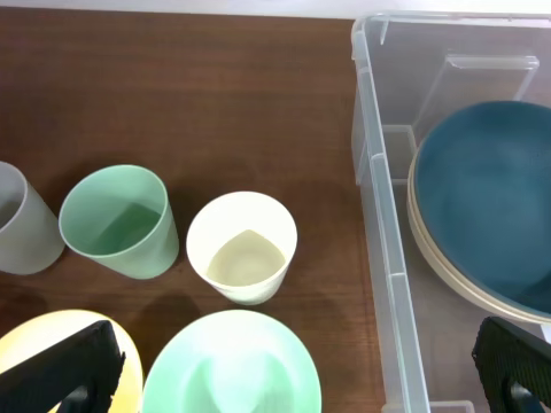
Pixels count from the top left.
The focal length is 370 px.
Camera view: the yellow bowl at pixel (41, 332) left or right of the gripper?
Left.

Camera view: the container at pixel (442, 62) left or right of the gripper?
Right.

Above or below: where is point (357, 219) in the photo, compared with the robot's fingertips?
Above.

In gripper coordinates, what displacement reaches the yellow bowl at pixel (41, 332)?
Left by 190 mm, then down by 129 mm, then forward by 131 mm.

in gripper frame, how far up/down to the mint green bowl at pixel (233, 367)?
Down by 175 mm.

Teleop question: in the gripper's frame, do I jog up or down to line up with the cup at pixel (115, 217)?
Down.

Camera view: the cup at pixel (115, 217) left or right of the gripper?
Left.

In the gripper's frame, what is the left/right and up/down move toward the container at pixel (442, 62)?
Right by 133 mm, then up by 41 mm.

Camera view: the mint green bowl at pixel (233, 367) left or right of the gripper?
Left.

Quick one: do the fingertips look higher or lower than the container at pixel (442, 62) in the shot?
Lower.

